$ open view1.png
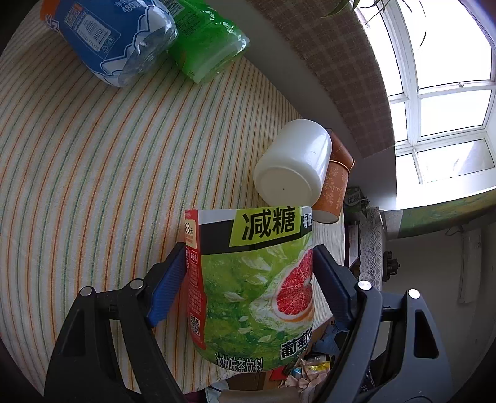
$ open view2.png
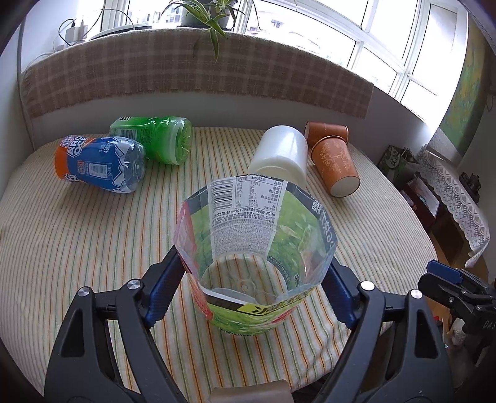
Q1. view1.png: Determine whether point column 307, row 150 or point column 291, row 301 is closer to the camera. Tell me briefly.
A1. Point column 291, row 301, I think.

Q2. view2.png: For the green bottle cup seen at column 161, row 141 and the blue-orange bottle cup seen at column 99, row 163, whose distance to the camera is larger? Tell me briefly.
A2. Farther: the green bottle cup

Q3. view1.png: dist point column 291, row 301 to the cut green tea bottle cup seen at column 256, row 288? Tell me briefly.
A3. Approximately 2.0cm.

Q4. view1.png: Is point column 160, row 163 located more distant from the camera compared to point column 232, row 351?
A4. Yes

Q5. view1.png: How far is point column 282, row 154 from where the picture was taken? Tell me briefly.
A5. 16.6cm from the camera.

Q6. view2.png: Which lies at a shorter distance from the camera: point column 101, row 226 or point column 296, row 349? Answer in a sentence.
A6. Point column 296, row 349 is in front.

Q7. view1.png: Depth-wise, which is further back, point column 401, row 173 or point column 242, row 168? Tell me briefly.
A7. Farther: point column 401, row 173

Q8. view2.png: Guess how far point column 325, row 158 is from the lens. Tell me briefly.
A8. 28.2cm or so.

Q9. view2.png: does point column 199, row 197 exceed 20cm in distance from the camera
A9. No

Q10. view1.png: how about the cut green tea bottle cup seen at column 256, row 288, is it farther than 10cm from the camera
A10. No

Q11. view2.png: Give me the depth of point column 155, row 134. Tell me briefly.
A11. 21.2cm.

